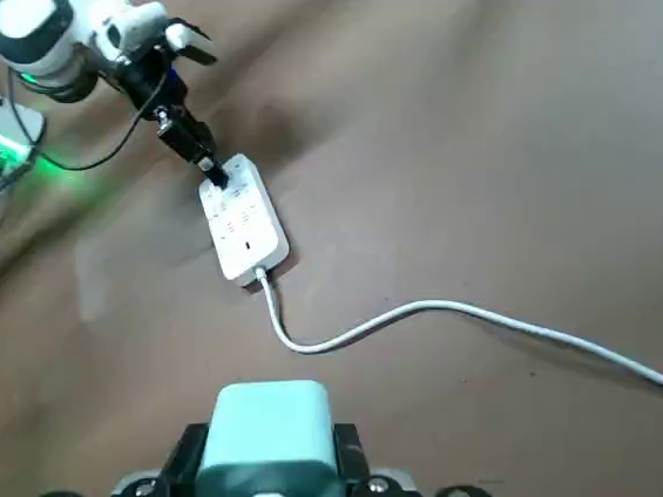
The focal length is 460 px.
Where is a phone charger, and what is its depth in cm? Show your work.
Pixel: (271, 450)
Opposite edges: (200, 460), (335, 454)
Size in the image = sqrt((335 - 200)^2 + (460 - 454)^2) = 135 px
True size: about 3.8 cm
Depth = focal length * true size / size in the image = 460 * 3.8 / 135 = 12.9 cm
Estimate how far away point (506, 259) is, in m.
0.43
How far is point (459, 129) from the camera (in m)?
0.50
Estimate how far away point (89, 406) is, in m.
0.67
